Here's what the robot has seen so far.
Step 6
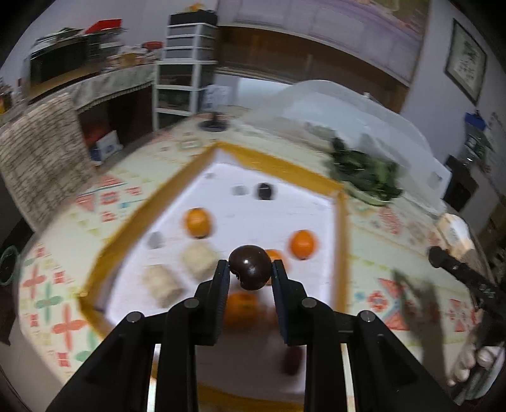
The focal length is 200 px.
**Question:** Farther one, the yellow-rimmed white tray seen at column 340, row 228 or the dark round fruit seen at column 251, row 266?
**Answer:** the yellow-rimmed white tray

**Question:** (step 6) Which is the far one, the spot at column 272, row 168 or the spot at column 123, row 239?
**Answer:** the spot at column 272, row 168

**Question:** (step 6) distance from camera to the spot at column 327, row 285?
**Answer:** about 0.207 m

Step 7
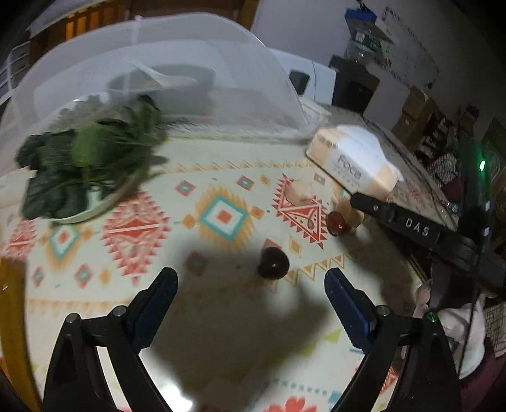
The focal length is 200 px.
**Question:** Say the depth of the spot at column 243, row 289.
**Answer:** about 0.156 m

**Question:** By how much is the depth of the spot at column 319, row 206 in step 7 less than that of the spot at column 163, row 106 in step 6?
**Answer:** 1.008 m

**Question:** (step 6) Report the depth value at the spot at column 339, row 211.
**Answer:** about 0.278 m

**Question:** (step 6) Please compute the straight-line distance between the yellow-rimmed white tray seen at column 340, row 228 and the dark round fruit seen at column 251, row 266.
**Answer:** about 0.182 m

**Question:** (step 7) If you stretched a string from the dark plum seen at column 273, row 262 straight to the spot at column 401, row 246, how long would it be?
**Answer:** about 0.223 m

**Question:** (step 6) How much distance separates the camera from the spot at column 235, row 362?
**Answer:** about 0.136 m

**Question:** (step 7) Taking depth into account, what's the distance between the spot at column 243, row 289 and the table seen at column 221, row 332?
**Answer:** about 0.042 m

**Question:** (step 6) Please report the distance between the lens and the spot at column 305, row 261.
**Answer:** about 0.229 m

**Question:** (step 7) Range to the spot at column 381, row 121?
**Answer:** about 1.727 m

